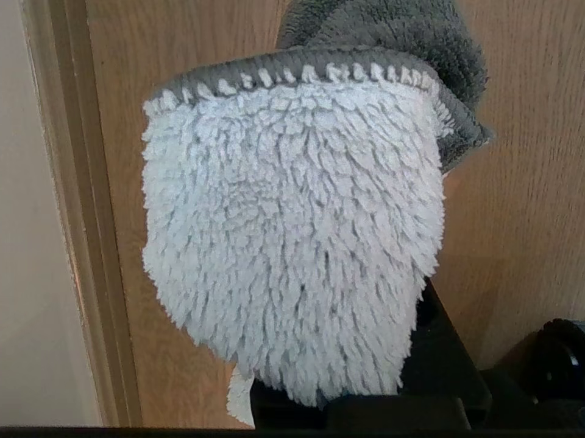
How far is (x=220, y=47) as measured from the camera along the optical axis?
0.422m

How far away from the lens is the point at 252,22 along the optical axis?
0.412m

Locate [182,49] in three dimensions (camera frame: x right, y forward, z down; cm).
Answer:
(-11.6, 42.7, -17.9)

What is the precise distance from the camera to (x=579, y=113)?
16.39 inches

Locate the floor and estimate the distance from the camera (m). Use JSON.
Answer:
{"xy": [581, 183], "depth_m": 0.440}

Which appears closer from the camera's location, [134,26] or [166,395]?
[134,26]

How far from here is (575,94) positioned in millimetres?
411

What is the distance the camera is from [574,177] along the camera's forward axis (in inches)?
17.27

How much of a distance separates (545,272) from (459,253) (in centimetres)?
11.3

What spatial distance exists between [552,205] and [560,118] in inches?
3.97

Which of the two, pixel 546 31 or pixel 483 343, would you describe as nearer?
pixel 546 31

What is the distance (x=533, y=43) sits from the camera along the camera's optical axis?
398 mm

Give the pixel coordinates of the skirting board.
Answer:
(88, 243)

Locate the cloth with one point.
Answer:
(296, 231)

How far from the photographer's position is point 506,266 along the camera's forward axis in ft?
1.577

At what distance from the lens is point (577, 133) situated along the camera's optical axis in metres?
0.423

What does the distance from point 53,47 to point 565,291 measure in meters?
0.649

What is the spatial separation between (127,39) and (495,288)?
1.709 ft

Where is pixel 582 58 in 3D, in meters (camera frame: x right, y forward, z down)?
(0.305, 0.399, -0.169)
